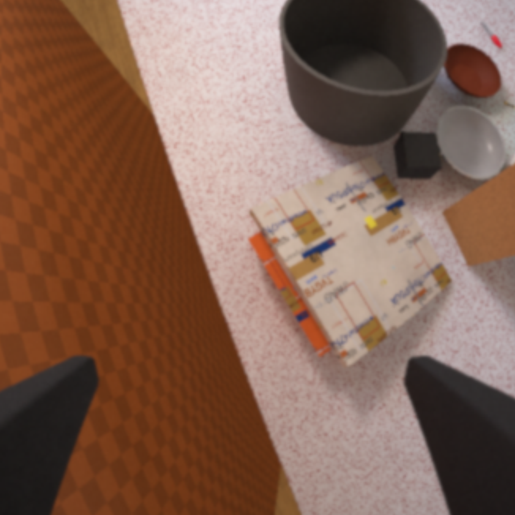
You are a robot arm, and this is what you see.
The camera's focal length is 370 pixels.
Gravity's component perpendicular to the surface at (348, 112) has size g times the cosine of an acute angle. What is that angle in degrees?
89

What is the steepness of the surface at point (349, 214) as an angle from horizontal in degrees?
24

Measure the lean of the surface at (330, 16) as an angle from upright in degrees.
2

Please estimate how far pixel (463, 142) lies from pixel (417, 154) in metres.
0.095

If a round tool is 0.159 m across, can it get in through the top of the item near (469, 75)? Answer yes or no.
No.

